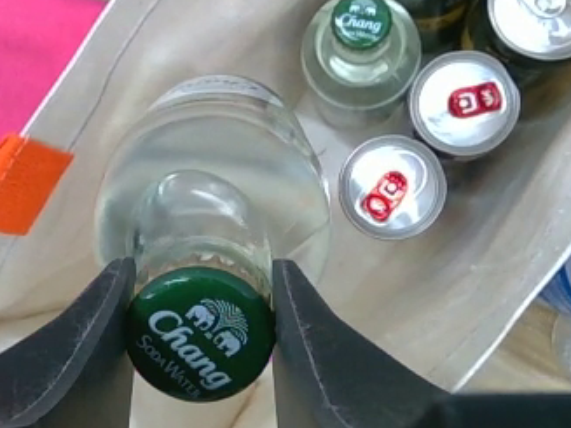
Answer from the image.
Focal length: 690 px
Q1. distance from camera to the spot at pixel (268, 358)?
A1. 4 in.

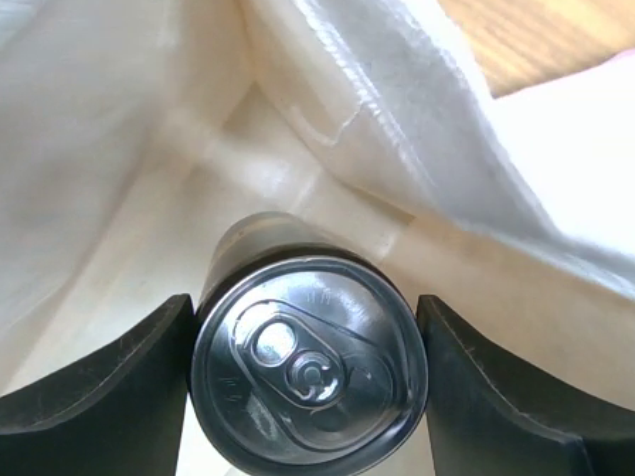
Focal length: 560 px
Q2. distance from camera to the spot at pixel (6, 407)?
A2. 3 in.

